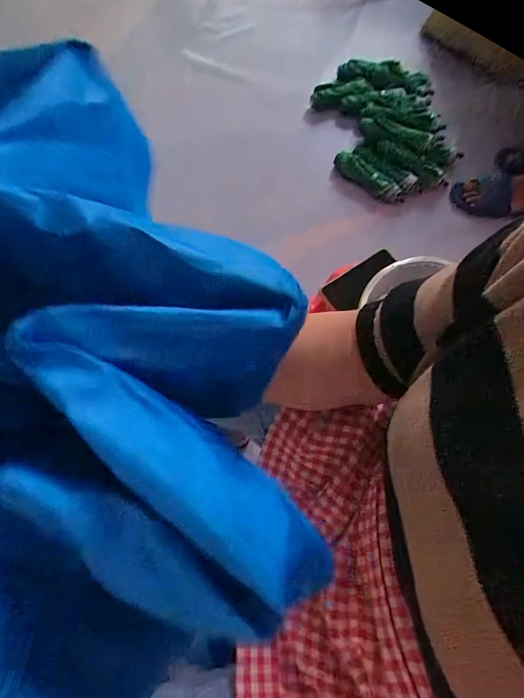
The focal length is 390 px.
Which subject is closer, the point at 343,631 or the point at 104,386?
the point at 104,386

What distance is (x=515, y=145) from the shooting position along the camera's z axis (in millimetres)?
1193

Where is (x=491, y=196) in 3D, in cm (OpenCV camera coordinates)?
(74.2, -49.4, 127.0)

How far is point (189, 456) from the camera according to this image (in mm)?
162

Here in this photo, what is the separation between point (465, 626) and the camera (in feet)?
0.74

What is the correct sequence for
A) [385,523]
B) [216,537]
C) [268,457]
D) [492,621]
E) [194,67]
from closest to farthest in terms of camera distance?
1. [216,537]
2. [492,621]
3. [385,523]
4. [268,457]
5. [194,67]

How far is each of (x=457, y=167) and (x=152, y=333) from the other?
1283 millimetres

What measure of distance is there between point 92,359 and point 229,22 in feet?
4.88

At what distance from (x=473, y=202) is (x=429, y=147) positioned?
277 mm

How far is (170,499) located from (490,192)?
1462mm

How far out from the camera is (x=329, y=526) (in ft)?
1.32

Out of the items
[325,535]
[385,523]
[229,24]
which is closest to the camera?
[385,523]

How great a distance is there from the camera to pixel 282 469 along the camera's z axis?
0.45 metres

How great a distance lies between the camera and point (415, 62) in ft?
4.17

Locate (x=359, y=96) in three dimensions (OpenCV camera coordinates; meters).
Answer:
(0.292, -0.756, 1.175)

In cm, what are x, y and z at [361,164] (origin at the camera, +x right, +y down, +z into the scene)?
(27.2, -50.4, 107.1)

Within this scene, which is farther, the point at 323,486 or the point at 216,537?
the point at 323,486

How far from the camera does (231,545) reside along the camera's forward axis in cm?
14.7

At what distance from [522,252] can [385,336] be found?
13.5 cm

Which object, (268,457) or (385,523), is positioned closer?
(385,523)

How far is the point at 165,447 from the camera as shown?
6.25 inches

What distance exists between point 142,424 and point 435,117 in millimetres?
1322

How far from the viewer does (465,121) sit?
3.762 ft
